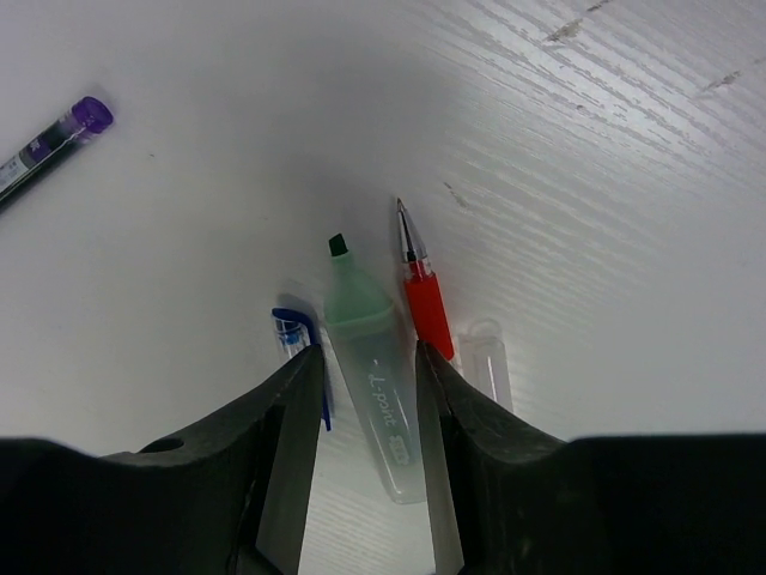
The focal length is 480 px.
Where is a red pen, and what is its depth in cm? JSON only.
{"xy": [421, 284], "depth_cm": 14.7}
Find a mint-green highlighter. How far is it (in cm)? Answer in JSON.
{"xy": [360, 312], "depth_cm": 15.0}
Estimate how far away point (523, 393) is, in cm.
16.7
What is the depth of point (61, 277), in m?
0.166
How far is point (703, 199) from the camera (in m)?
0.136
